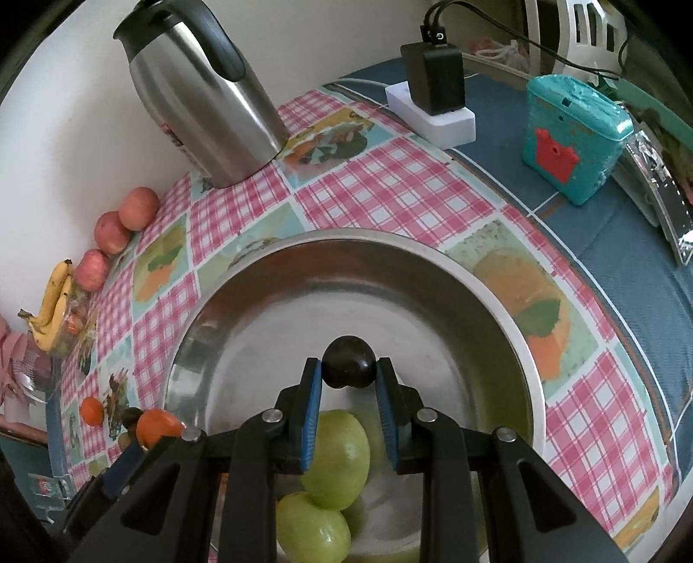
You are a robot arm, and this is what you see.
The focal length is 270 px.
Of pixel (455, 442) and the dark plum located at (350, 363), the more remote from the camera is the dark plum located at (350, 363).
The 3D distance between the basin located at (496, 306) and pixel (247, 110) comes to 28.6 centimeters.
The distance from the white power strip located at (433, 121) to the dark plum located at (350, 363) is 20.6 centimeters.
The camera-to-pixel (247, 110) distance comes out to 21.6 centimeters.
